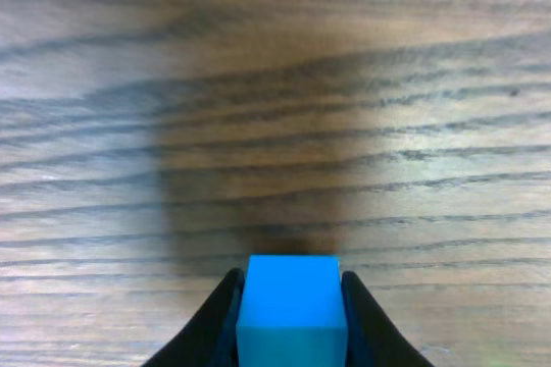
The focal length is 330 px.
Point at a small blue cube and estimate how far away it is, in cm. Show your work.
Position in the image: (293, 332)
Endpoints: (240, 310), (343, 310)
Apparent size = 343 − 240 = 103 px
Real size ≈ 2.5 cm
Depth = focal length × real size / apparent size = 330 × 2.5 / 103 = 8.0 cm
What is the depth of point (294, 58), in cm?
7.9
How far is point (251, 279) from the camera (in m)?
0.089
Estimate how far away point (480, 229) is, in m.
0.100
